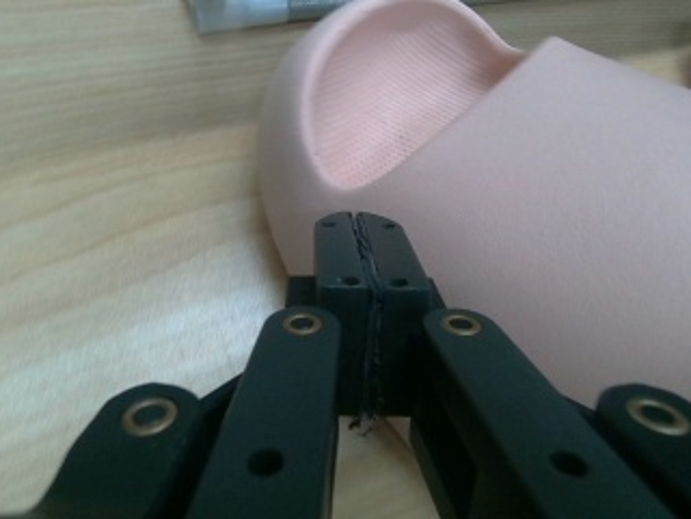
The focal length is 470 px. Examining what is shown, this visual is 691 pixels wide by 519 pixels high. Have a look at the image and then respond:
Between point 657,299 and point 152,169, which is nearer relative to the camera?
point 657,299

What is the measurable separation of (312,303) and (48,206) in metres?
0.09

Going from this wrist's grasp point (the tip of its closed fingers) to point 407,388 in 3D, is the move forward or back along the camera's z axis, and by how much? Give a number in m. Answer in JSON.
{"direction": "back", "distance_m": 0.023}

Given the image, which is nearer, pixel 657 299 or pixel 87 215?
pixel 657 299

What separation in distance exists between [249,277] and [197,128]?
0.06 meters

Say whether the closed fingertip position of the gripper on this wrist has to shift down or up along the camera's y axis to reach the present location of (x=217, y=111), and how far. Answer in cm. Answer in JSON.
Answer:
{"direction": "up", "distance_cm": 4.6}

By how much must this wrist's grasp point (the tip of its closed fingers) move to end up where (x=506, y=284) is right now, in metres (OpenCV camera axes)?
(0.038, 0.010, 0.006)

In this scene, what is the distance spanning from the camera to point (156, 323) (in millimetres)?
125

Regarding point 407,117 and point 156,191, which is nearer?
point 156,191

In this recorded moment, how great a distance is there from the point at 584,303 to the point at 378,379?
2.10 inches

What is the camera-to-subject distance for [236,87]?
0.16 m

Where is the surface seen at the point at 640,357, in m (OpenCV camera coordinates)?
(0.062, 0.021, 0.101)

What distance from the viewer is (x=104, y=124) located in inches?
5.70

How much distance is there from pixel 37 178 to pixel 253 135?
0.219 feet

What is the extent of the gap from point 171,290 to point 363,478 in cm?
7.3

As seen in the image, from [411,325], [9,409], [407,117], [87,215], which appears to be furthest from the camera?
[407,117]

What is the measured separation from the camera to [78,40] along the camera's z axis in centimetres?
15.5

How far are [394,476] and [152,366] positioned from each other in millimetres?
70

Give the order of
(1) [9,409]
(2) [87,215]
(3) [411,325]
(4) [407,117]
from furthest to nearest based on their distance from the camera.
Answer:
(4) [407,117] > (2) [87,215] > (1) [9,409] > (3) [411,325]

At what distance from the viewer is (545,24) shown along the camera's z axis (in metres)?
0.23

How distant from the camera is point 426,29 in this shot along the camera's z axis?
158 millimetres

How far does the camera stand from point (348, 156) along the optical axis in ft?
0.52

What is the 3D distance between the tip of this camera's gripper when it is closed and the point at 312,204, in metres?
0.02

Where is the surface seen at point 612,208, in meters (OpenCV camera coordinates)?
(0.061, -0.012, 0.110)

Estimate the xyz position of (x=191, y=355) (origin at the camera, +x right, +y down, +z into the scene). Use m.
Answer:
(-0.041, 0.026, 0.124)

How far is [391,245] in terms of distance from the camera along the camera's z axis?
0.321 feet

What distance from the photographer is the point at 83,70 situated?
0.15 m
